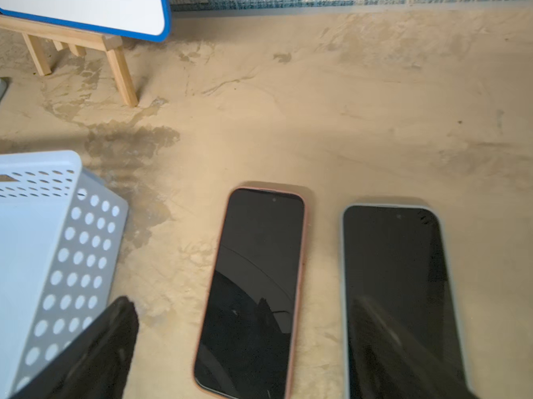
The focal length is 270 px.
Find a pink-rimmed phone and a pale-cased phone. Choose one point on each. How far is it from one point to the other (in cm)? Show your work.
Pink-rimmed phone: at (254, 289), depth ≈ 22.1 cm
Pale-cased phone: at (399, 276), depth ≈ 20.3 cm
Offset in the image plane ≈ 11.0 cm
Depth offset = 22.1 - 20.3 = 1.8 cm
Distance = √(offset in the image plane² + depth offset²) = √(11.0² + 1.8²) = 11.1 cm
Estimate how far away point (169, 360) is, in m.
0.219
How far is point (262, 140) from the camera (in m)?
0.286
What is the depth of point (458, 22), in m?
0.295
